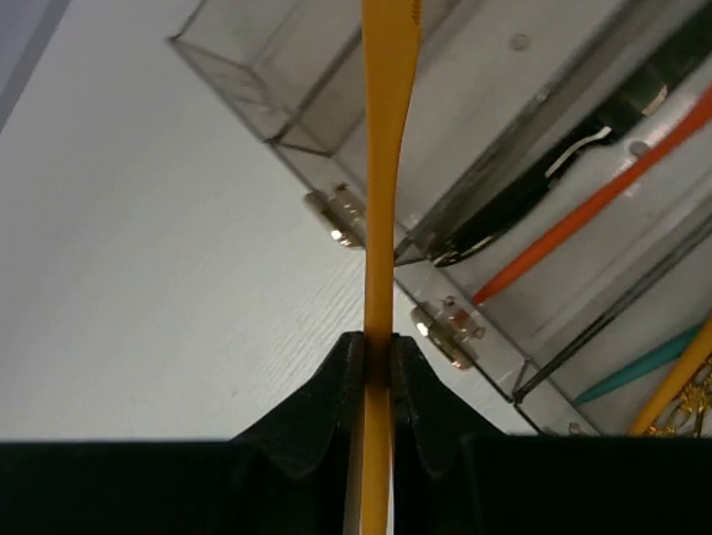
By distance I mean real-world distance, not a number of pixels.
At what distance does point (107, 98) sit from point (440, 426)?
37.5 cm

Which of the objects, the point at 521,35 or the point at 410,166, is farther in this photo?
the point at 410,166

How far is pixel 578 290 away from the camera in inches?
10.79

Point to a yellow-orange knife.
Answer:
[385, 113]

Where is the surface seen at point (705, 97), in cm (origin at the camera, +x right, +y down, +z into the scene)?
(15.6, -7.6, 24.6)

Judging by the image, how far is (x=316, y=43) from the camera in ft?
1.053

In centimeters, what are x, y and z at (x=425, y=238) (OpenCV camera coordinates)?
(3.6, -1.5, 29.0)

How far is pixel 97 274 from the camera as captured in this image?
1.305 feet

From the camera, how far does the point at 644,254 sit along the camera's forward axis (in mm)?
261

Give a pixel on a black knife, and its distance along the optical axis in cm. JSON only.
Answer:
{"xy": [642, 84], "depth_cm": 25.5}

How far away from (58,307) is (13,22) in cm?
21.0

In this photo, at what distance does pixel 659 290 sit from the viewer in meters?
0.259

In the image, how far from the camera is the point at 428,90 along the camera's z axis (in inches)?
11.71

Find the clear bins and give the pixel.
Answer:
[281,84]

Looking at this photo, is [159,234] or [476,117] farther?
[159,234]

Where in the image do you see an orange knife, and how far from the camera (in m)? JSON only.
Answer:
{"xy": [642, 170], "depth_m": 0.258}

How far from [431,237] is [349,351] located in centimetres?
17.1

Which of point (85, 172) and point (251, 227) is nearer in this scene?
point (251, 227)

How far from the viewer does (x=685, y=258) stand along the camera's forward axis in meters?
0.254

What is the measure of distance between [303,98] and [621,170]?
0.576 feet

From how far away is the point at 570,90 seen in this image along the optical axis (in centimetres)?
26.8
